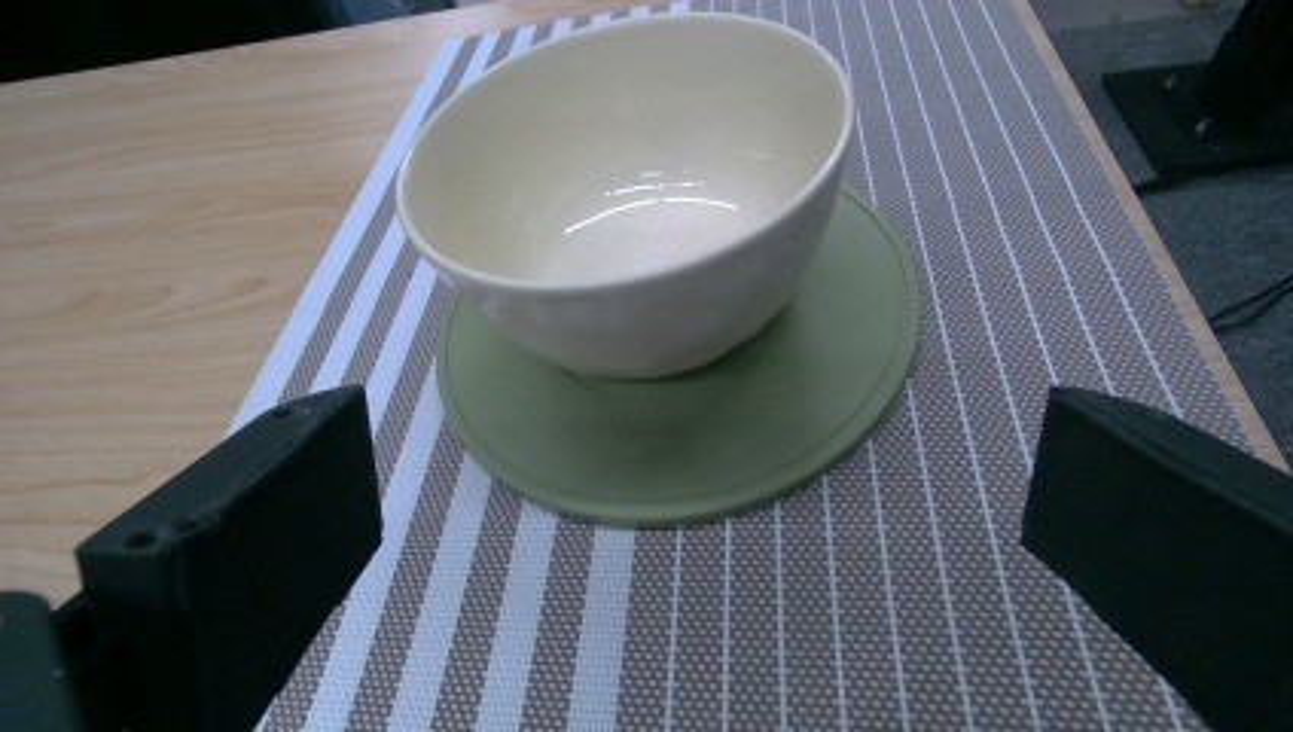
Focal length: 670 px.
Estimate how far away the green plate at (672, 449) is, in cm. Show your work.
Real size ≈ 14.1 cm
Edge pixels: (468, 444), (920, 316)
Size in the image = √((920 − 468)² + (444 − 316)²) = 470 px
Distance = focal length × real size ÷ size in the image = 670 × 14.1 ÷ 470 = 20.1 cm
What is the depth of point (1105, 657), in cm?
14.1
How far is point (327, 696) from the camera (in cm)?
16.8
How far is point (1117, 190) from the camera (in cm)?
22.1
